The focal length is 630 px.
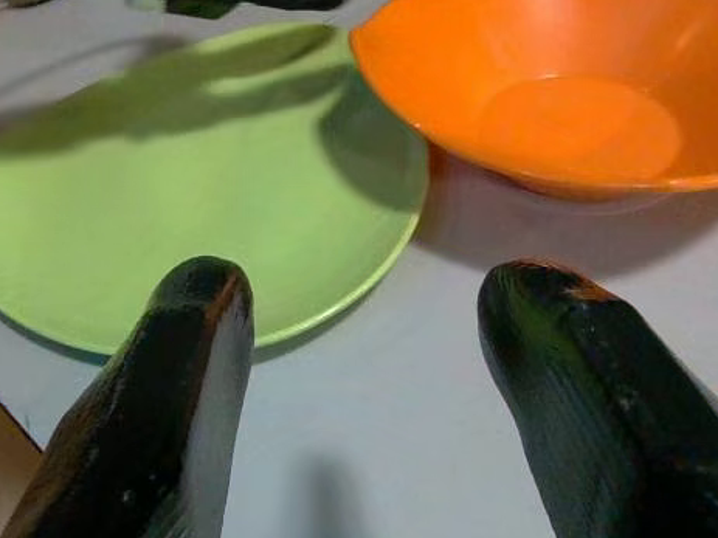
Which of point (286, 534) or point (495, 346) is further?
point (286, 534)

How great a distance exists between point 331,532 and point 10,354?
14.5 cm

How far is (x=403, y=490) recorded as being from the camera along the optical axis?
0.194m

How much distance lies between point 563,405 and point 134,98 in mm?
312

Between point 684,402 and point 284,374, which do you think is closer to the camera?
point 684,402

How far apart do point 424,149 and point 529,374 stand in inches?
7.71

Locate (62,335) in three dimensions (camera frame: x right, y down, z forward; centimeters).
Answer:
(-11.0, 2.5, 22.9)

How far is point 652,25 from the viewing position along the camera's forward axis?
0.290 m

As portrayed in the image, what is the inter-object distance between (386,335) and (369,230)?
46 mm

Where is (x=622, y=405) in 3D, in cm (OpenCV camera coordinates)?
(2.6, 1.3, 6.5)

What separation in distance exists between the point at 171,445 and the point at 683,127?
27.2 cm

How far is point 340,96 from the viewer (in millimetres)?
314

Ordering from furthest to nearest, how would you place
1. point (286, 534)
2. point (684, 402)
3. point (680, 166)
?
point (680, 166) > point (286, 534) > point (684, 402)

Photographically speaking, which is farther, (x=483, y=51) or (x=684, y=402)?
(x=483, y=51)

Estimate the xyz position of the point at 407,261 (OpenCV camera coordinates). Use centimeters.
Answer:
(1.9, -0.3, 25.0)

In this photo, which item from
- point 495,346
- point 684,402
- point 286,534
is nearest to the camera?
point 684,402

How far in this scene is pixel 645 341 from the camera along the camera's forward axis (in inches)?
2.88

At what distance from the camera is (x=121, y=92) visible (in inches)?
13.05

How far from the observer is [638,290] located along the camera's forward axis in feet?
0.762

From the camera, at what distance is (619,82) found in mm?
297

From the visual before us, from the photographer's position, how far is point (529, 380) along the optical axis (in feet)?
0.282

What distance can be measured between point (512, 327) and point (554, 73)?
25.0 centimetres

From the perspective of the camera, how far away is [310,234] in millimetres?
260
